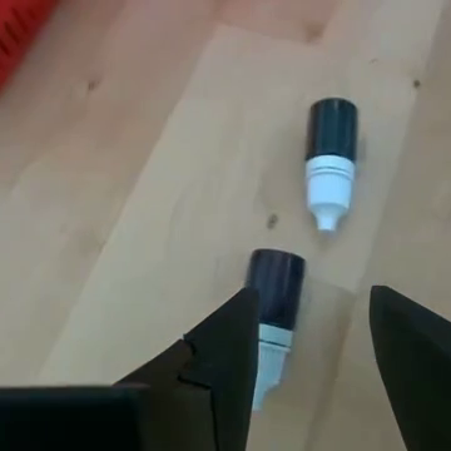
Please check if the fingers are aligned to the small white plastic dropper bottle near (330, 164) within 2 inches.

Yes.

